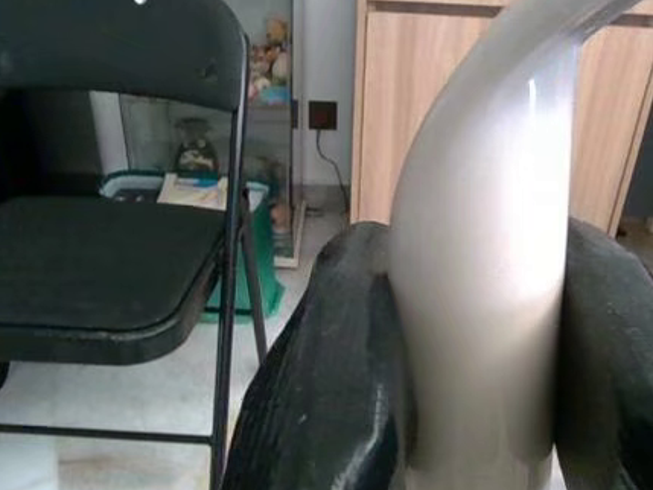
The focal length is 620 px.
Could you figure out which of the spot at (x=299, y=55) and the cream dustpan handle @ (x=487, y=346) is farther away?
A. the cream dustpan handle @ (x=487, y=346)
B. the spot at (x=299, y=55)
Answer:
B
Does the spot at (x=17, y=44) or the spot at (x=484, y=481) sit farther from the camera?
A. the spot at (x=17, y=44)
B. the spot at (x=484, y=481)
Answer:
A
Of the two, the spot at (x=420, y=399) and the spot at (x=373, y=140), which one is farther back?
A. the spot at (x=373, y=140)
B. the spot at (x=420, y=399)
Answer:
A
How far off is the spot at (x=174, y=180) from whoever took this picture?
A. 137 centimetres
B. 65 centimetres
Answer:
A
